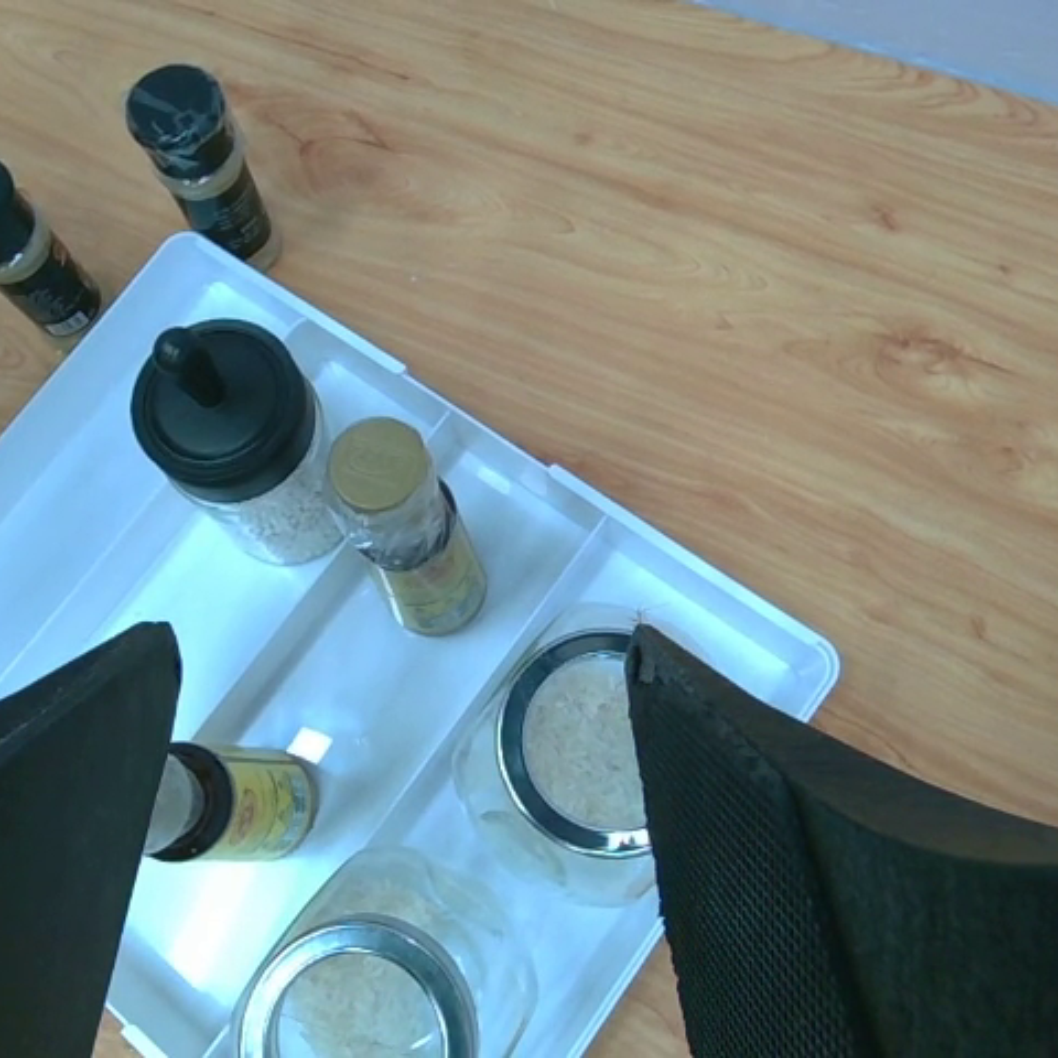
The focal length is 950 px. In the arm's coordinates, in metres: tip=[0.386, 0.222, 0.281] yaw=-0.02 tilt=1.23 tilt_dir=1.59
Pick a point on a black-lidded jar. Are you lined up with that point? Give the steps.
Black-lidded jar: pixel (181, 126)
Going straight down, the gripper lands at: (481, 783)
Gap right in the image ≈ -0.110 m
Gap up in the image ≈ 0.247 m
Image right, in the arm's axes = (cos(yaw), sin(yaw)) = (cos(-0.02), sin(-0.02)) = (1.000, -0.020)
Image up, in the arm's axes = (-sin(yaw), cos(yaw)) = (0.020, 1.000)
Move = gap right × image right + gap up × image up = -0.110 × (1.000, -0.020) + 0.247 × (0.020, 1.000) = (-0.105, 0.249) m
Goal = tip + move = (0.386, 0.222) + (-0.105, 0.249) = (0.281, 0.471) m
Length of the move = √((-0.105)² + 0.249²) = 0.270 m
Lined up (within 0.02 m)? 0.270 ≥ 0.02, so no
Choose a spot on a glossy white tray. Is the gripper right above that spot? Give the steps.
Glossy white tray: pixel (65, 552)
Going straight down, the gripper lands at: (481, 783)
Gap right in the image ≈ -0.194 m
Gap up in the image ≈ 0.109 m
Image right, in the arm's axes = (cos(yaw), sin(yaw)) = (cos(-0.02), sin(-0.02)) = (1.000, -0.020)
Image up, in the arm's axes = (-sin(yaw), cos(yaw)) = (0.020, 1.000)
Move = gap right × image right + gap up × image up = -0.194 × (1.000, -0.020) + 0.109 × (0.020, 1.000) = (-0.192, 0.113) m
Goal = tip + move = (0.386, 0.222) + (-0.192, 0.113) = (0.194, 0.335) m
Length of the move = √((-0.192)² + 0.113²) = 0.223 m
Lined up (within 0.02 m)? 0.223 ≥ 0.02, so no
